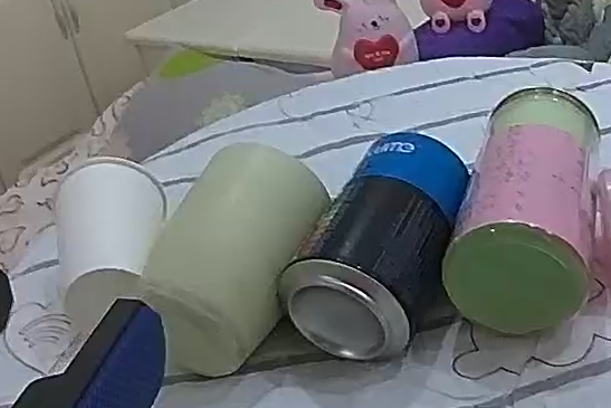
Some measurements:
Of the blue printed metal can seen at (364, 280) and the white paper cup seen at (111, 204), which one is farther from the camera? The white paper cup.
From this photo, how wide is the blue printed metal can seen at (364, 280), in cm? Approx. 6.4 cm.
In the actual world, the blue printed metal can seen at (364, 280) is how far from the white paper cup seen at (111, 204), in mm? Approx. 161 mm.
